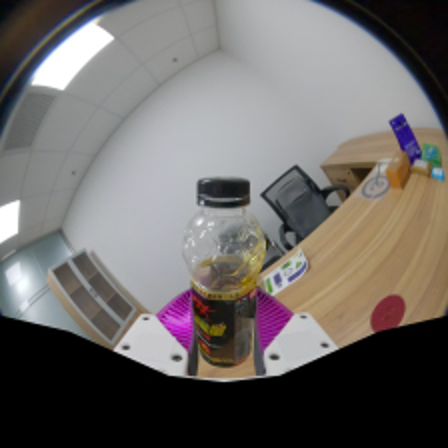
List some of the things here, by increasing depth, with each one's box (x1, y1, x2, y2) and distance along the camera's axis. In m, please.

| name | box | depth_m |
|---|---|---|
| white green packet | [258, 248, 308, 296] | 0.581 |
| wooden cabinet | [322, 166, 362, 200] | 1.148 |
| black office chair | [260, 166, 350, 250] | 1.225 |

